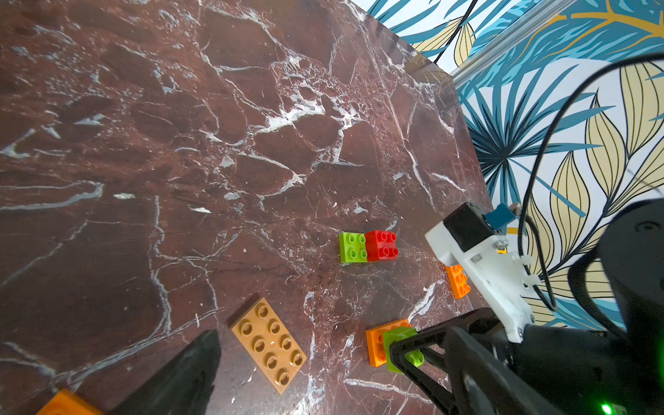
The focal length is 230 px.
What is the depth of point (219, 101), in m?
0.23
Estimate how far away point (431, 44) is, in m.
0.60
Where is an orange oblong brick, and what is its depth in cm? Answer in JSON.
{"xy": [374, 334], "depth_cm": 25.0}
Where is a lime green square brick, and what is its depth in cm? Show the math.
Position in the image: (351, 241)
Opposite edges: (352, 233), (354, 262)
Size in pixels = sqrt((354 - 352)**2 + (262 - 233)**2) = 29 px
Physical size ~ 3.1 cm
Depth = focal length * physical size / size in pixels = 230 * 3.1 / 29 = 24.6 cm
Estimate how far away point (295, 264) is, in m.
0.23
